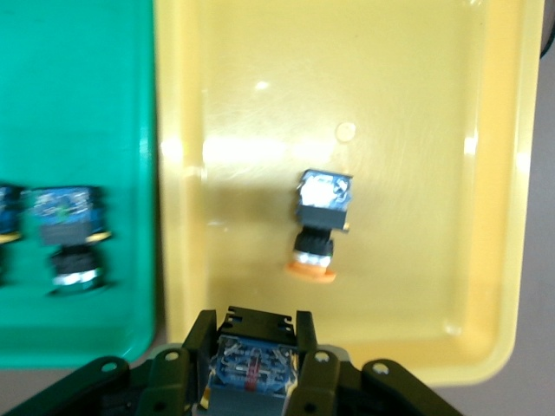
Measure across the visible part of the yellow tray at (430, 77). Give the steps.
True size ≈ 26.4 cm
Edges: (161, 192), (526, 192)
Apparent size = 526 - 161 = 365 px
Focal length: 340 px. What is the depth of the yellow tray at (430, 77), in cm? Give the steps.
Distance from the camera = focal length · true size / apparent size = 340 · 26.4 / 365 = 24.6 cm
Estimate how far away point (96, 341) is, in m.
0.25
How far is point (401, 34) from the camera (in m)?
0.26
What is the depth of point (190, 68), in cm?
23.0
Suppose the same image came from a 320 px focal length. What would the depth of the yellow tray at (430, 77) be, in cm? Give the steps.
Distance from the camera = focal length · true size / apparent size = 320 · 26.4 / 365 = 23.1 cm
